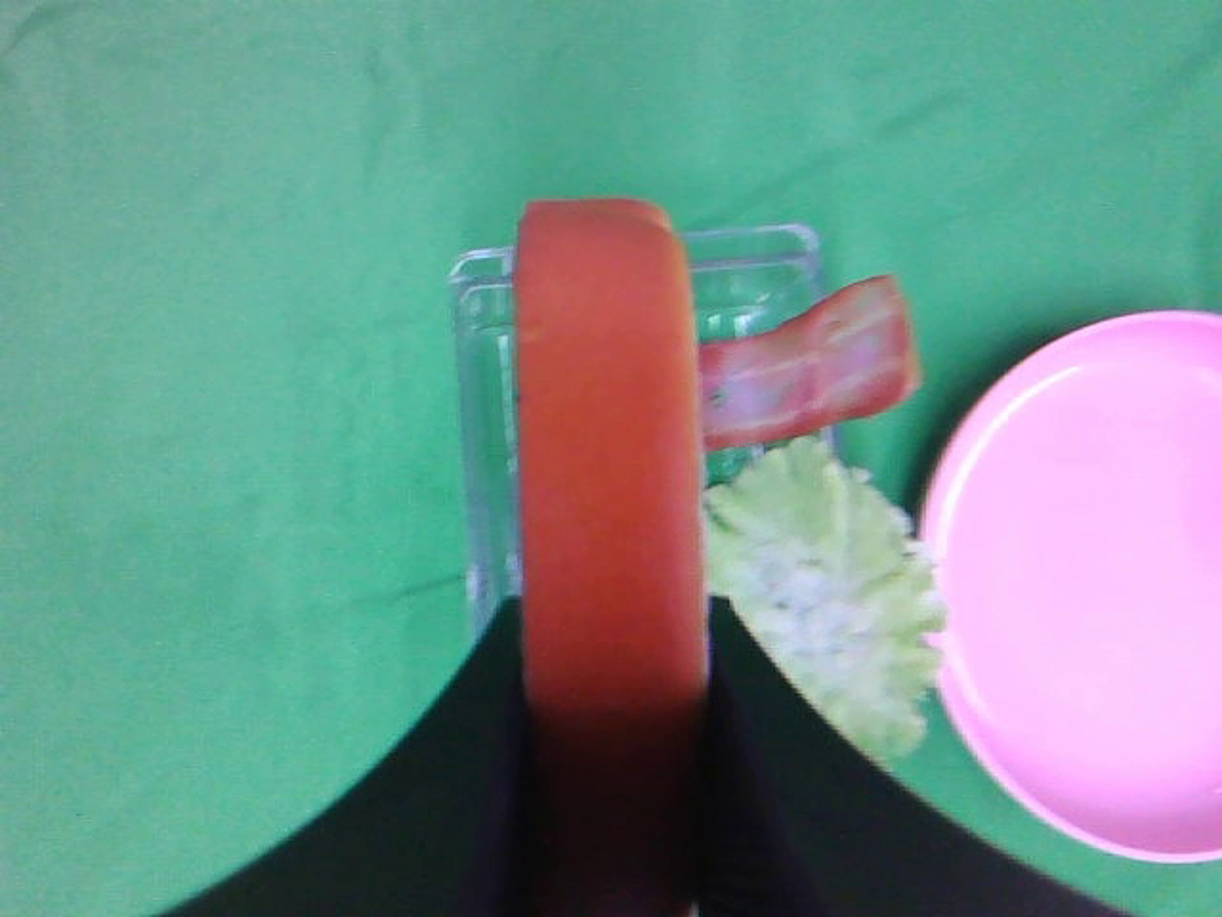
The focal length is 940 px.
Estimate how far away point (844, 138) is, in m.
0.398
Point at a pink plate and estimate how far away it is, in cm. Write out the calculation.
Location: (1072, 526)
Edge pixels: (1072, 335), (1072, 835)
Apparent span = 835 - 335 = 500 px
Physical span: about 18.6 cm
Depth = focal length * physical span / apparent span = 940 * 18.6 / 500 = 35.0 cm
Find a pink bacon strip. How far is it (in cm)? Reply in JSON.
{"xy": [842, 362], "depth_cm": 32.2}
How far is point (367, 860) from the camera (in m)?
0.065
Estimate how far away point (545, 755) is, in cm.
9.0
